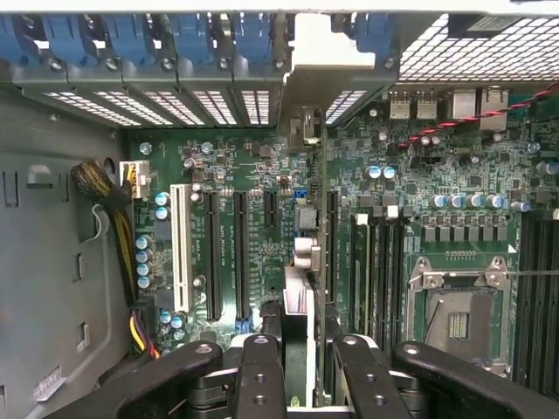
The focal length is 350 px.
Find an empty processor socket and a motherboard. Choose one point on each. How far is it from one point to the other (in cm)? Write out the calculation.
Empty processor socket: pixel (458, 319), depth ≈ 24.8 cm
Motherboard: pixel (244, 158), depth ≈ 23.6 cm
Difference across the image ≈ 19.2 cm
Depth difference = 24.8 - 23.6 = 1.2 cm
Total distance = √(difference across the image² + depth difference²) = √(19.2² + 1.2²) = 19.2 cm
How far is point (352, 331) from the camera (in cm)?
24.4
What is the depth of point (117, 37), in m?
0.11
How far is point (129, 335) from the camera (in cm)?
23.9
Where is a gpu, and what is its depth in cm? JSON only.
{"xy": [302, 288], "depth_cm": 13.4}
